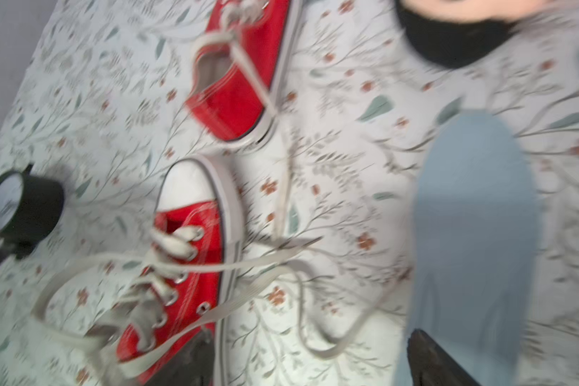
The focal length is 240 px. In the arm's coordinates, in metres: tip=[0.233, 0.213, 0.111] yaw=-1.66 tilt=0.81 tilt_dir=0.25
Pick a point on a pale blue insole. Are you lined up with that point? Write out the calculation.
Pale blue insole: at (476, 221)
Spot straight below the gripper: (355, 315)
Error right in the picture ≈ 0.092 m
Error up in the picture ≈ 0.064 m
Picture right, in the arm's axes = (cos(yaw), sin(yaw)) = (cos(-1.66), sin(-1.66)) = (-0.089, -0.996)
Picture up, in the arm's axes = (-sin(yaw), cos(yaw)) = (0.996, -0.089)
Move = error right × picture right + error up × picture up = 0.092 × (-0.089, -0.996) + 0.064 × (0.996, -0.089) = (0.056, -0.097) m
Target = tip + move = (0.233, 0.213) + (0.056, -0.097) = (0.289, 0.116) m
Distance to move = √(0.056² + (-0.097)²) = 0.112 m
Lined up (within 0.02 m)? 0.112 ≥ 0.02, so no
